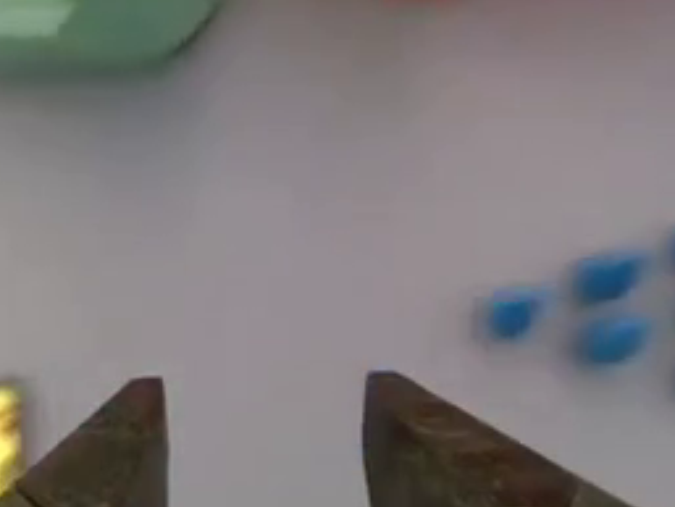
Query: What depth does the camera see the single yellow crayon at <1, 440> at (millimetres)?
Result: 198 mm
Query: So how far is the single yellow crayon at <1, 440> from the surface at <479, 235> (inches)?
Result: 5.0 in
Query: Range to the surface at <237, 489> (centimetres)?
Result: 20.1 cm
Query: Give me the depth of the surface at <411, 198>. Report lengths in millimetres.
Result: 218 mm
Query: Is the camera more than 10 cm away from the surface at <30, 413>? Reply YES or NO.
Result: YES
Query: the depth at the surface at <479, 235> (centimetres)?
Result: 21.5 cm
